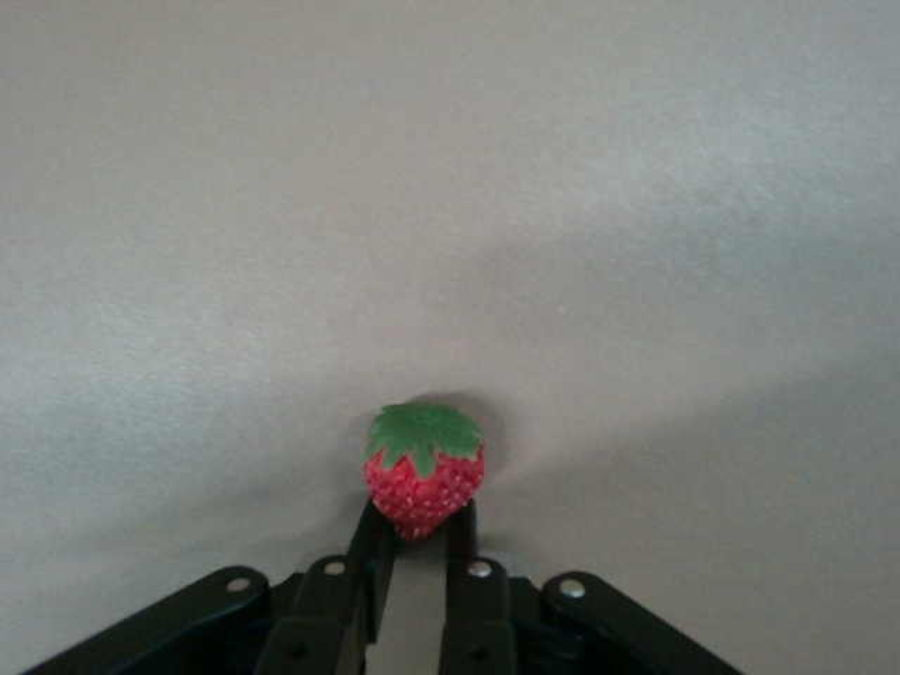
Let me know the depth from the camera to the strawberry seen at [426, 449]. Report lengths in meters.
0.134 meters
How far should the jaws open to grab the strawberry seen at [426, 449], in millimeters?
30 millimeters
